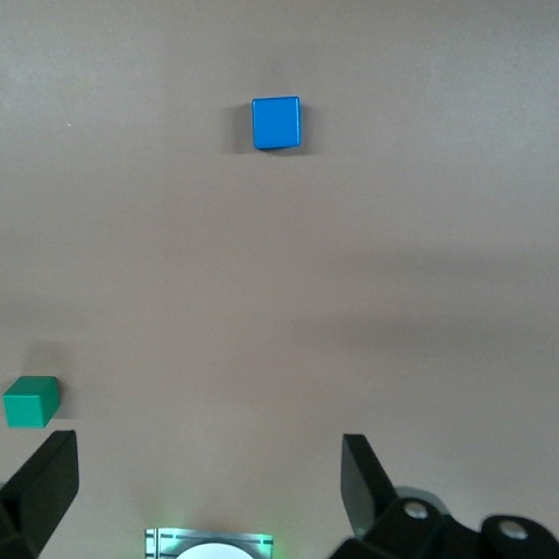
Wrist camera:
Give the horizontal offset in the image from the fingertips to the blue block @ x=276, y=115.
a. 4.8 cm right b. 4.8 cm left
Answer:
a. 4.8 cm right
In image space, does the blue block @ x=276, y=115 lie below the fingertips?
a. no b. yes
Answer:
a. no
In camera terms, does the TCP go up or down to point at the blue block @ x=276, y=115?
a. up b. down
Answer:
a. up
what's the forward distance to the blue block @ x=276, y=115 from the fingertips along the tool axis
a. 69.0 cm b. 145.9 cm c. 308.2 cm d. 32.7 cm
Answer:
d. 32.7 cm
